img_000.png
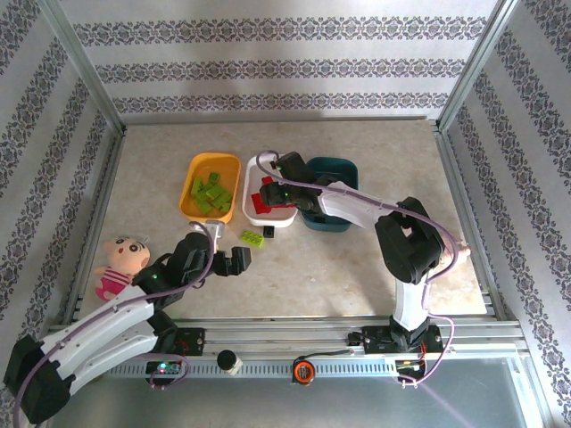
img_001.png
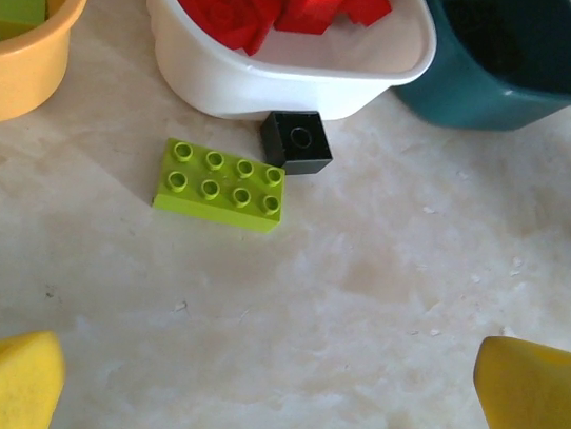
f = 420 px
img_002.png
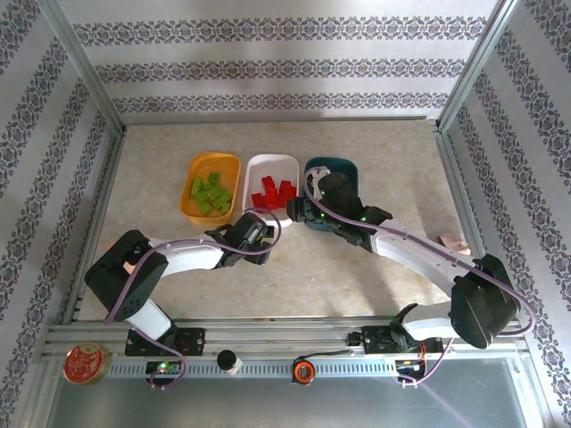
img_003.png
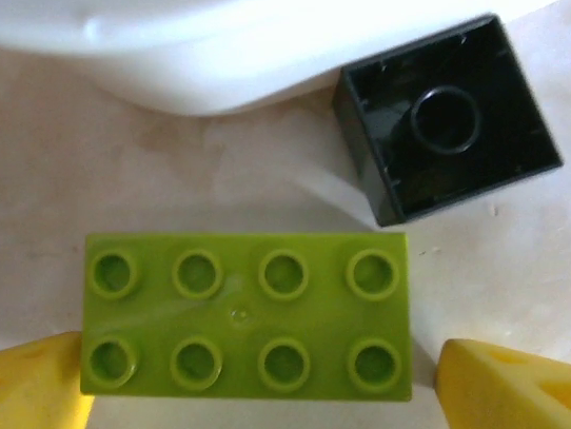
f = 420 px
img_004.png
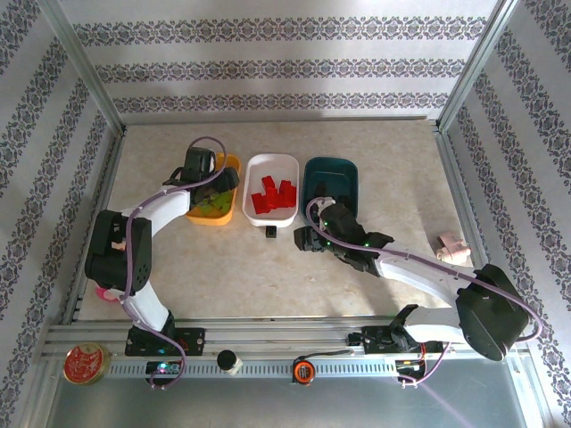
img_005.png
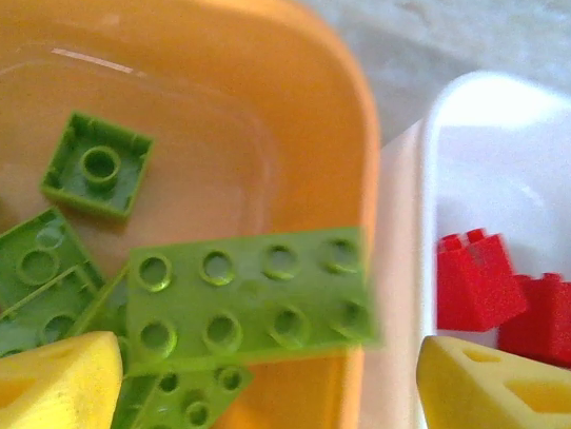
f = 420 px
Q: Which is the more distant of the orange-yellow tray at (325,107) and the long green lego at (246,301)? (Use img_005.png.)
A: orange-yellow tray
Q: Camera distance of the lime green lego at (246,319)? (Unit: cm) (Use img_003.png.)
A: 7.7
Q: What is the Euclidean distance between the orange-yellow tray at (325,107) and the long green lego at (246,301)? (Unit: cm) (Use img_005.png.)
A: 9.0
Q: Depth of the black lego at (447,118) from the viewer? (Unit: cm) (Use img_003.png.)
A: 8.0
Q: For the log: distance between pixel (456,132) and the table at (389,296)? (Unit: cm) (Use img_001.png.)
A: 15.6
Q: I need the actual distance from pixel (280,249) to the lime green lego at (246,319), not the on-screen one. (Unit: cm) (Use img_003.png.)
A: 1.4
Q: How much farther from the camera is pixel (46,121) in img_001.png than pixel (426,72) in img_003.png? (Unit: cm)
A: 11.3
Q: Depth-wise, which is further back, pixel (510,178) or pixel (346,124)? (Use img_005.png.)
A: pixel (510,178)
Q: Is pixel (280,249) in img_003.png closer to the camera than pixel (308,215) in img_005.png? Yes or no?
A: Yes.
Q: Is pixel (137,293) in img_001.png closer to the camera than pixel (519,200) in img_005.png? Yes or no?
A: Yes.
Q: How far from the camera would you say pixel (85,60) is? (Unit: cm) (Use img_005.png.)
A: 16.9
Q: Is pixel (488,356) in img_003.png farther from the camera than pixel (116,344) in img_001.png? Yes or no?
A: No.
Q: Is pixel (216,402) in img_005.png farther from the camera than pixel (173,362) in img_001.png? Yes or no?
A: No.
